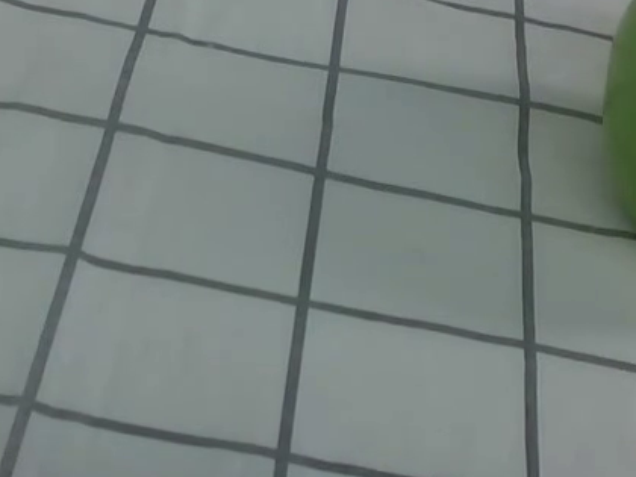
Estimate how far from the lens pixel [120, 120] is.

around 30.2 centimetres

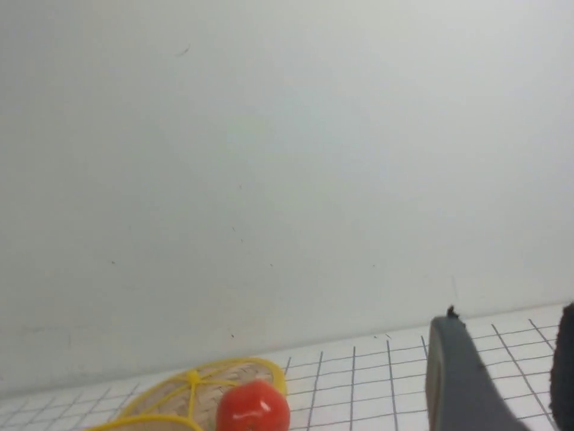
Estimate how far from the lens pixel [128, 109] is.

around 70.6 centimetres

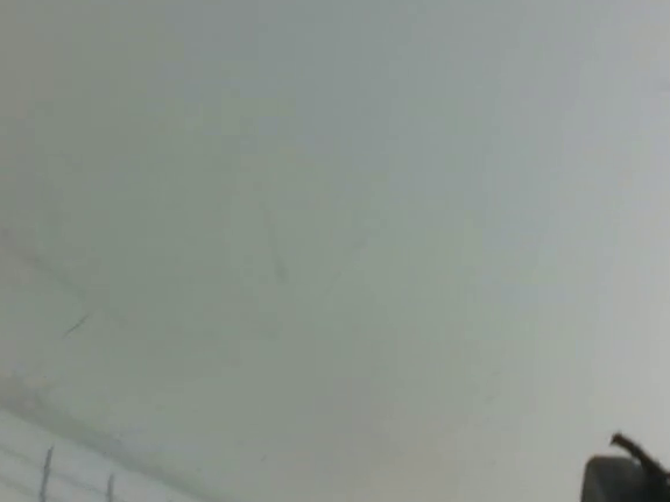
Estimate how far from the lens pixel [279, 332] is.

around 73.0 centimetres

